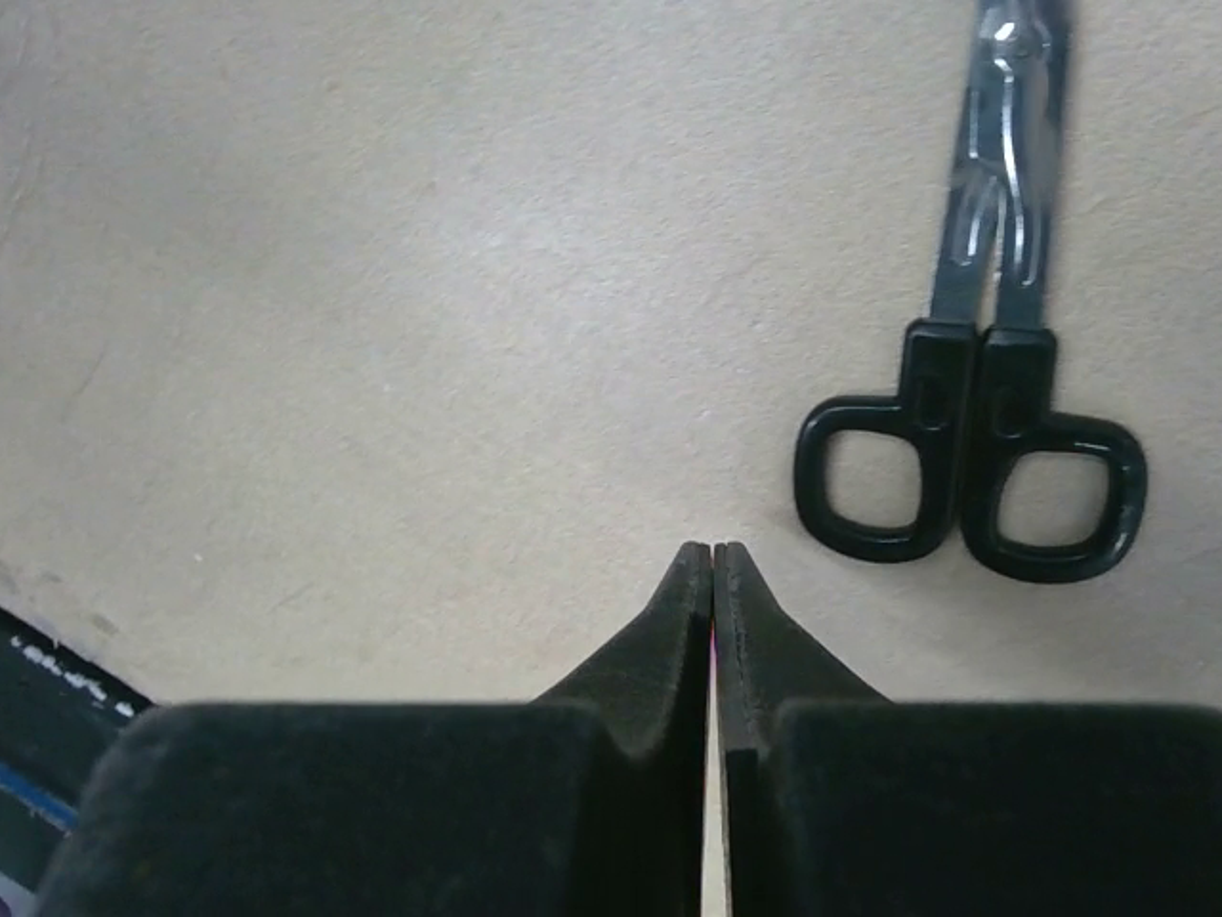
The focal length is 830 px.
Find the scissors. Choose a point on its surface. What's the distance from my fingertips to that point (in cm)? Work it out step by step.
Where the fingertips would meet: pixel (712, 557), depth ~ 15.0 cm
Scissors: pixel (967, 411), depth ~ 14.9 cm
Forward = object depth - fingertip depth = 14.9 - 15.0 = -0.1 cm
Right of the fingertips ~ 4.6 cm
Down from the fingertips ~ -2.6 cm
Straight-line distance = sqrt(forward**2 + right**2 + down**2) = sqrt((-0.1)**2 + 4.6**2 + (-2.6)**2) = 5.3 cm
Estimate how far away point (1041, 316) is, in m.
0.141
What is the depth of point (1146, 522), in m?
0.150
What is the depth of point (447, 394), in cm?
17.7
